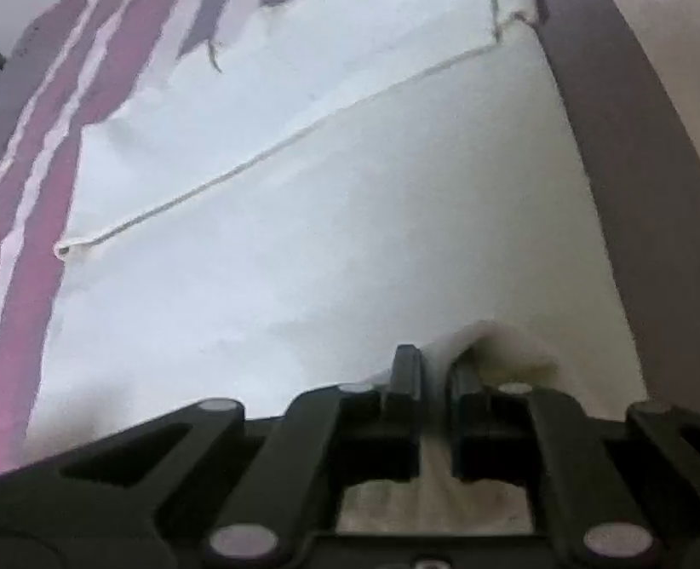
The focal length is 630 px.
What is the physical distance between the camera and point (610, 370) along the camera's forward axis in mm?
186

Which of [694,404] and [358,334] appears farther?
[358,334]

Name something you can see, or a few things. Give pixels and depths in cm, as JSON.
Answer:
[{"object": "white cloth", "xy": [322, 213], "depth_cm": 30.9}]

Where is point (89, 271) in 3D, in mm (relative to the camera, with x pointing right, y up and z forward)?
(-190, 5, 433)

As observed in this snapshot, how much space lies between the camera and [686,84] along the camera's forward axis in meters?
0.218

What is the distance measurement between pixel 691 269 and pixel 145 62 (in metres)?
0.586

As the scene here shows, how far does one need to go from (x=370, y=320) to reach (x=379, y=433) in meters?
0.161

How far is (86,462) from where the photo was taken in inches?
3.04

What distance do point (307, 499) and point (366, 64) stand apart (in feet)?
1.052

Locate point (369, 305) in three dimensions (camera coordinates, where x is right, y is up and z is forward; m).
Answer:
(0.008, -0.009, 0.261)

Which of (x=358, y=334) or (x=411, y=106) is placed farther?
(x=411, y=106)

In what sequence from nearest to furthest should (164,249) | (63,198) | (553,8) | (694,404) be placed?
(694,404), (553,8), (164,249), (63,198)

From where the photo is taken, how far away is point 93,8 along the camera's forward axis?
3.381 ft

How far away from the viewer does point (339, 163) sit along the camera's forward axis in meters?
0.320

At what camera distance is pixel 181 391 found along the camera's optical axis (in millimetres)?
308

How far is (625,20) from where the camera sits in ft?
0.834

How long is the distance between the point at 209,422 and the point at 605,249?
165 millimetres

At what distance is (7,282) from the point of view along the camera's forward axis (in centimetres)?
55.6
